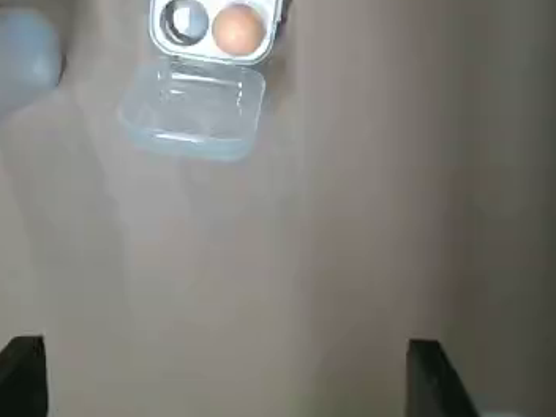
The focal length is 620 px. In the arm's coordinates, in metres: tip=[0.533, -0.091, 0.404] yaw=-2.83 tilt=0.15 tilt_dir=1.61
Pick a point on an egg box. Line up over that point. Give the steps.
Egg box: at (214, 0)
Where the gripper would land: (280, 81)
Offset right in the image ≈ -0.051 m
Offset up in the image ≈ 0.072 m
Image right, in the arm's axes = (cos(yaw), sin(yaw)) = (cos(-2.83), sin(-2.83)) = (-0.952, -0.307)
Image up, in the arm's axes = (-sin(yaw), cos(yaw)) = (0.307, -0.952)
Move = offset right × image right + offset up × image up = -0.051 × (-0.952, -0.307) + 0.072 × (0.307, -0.952) = (0.071, -0.053) m
New position = tip + move = (0.533, -0.091) + (0.071, -0.053) = (0.604, -0.144) m
Distance to move = √(0.071² + (-0.053)²) = 0.089 m
Lined up before moving (within 0.02 m)? 0.089 ≥ 0.02, so no
